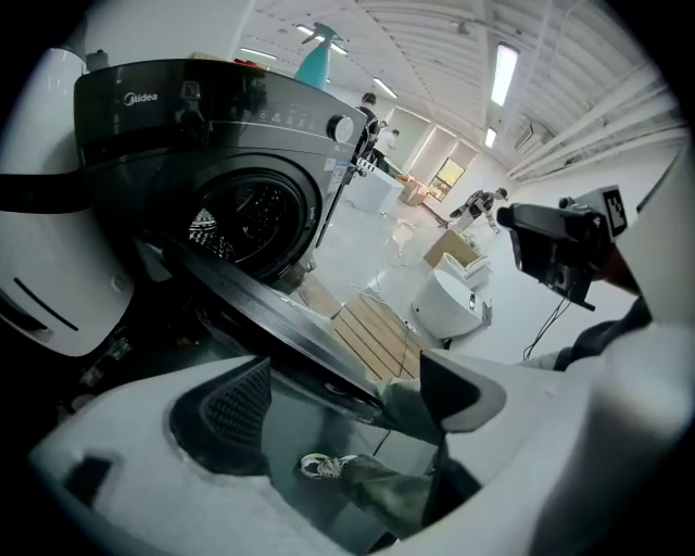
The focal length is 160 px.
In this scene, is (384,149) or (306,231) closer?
(306,231)

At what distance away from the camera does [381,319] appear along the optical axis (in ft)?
4.06

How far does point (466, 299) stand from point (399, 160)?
17.217ft

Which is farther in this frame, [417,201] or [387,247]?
[417,201]

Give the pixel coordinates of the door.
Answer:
[251, 300]

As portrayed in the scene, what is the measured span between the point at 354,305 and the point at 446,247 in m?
1.86

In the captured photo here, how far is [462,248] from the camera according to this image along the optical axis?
2051 millimetres

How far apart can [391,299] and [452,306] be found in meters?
0.57

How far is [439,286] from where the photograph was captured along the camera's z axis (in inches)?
52.43

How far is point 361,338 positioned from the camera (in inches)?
39.57

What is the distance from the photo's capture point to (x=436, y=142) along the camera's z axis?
4.00 meters

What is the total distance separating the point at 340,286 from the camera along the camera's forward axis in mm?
1451

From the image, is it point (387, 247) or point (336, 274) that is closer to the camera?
point (336, 274)

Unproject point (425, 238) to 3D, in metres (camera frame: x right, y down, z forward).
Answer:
(1.582, -0.735, 3.110)

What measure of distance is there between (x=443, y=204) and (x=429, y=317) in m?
4.62

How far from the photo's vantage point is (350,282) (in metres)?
1.52

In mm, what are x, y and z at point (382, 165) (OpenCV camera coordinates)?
(933, -2851, 3788)

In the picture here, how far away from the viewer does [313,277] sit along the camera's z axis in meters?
1.01
